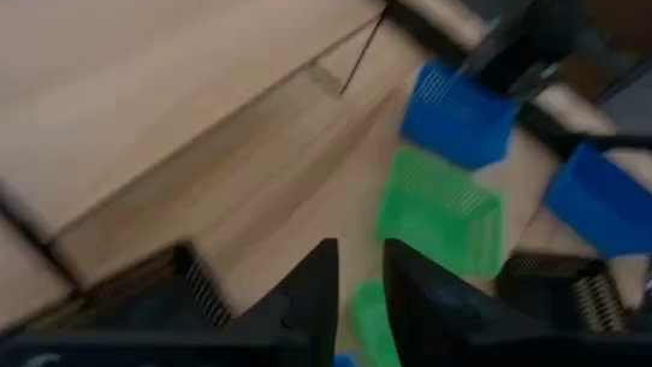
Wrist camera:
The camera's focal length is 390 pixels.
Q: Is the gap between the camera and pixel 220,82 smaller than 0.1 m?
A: no
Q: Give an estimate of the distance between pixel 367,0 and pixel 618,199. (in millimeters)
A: Around 506 mm.
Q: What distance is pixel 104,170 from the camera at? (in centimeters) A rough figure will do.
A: The depth is 26 cm.
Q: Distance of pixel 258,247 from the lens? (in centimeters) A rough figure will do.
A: I'd estimate 42 cm.
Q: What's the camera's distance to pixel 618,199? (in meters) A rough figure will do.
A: Close to 0.61 m.
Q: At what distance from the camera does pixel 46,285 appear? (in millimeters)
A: It's roughly 345 mm from the lens.
